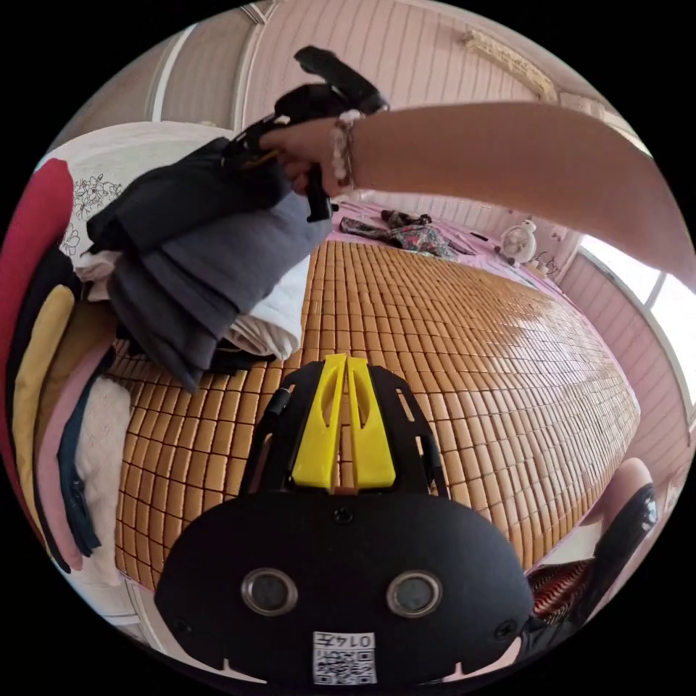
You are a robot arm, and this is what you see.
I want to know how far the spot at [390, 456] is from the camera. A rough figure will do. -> approx. 7 centimeters
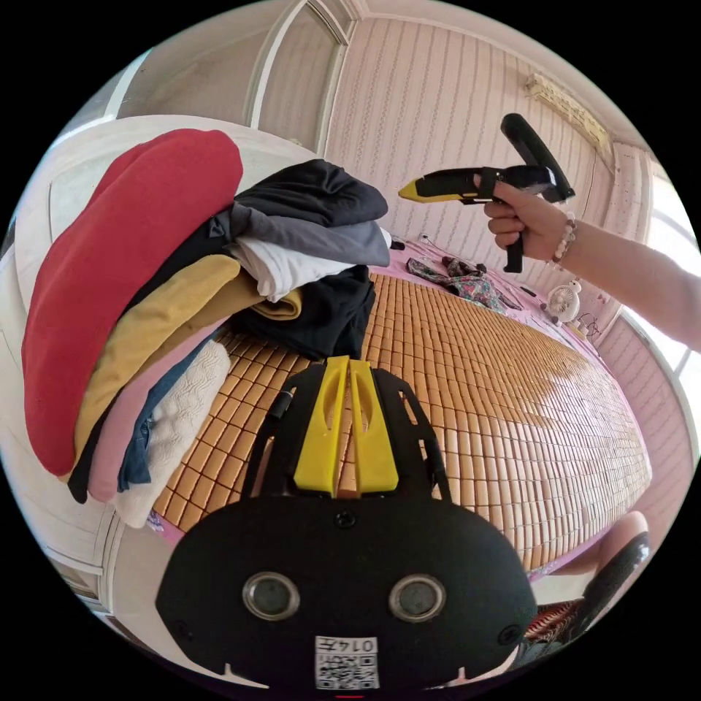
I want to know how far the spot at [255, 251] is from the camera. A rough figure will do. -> approx. 19 centimeters
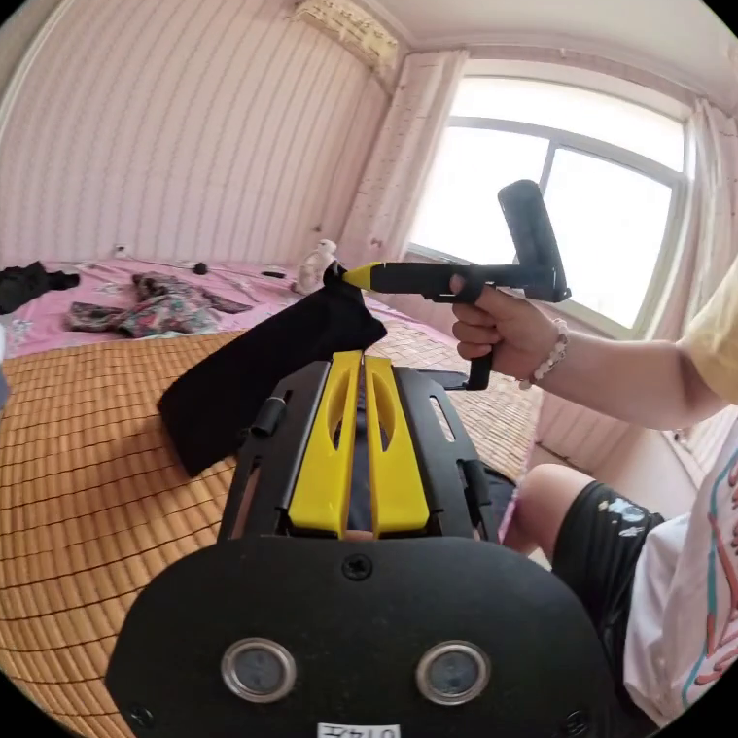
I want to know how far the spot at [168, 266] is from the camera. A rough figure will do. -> approx. 119 centimeters
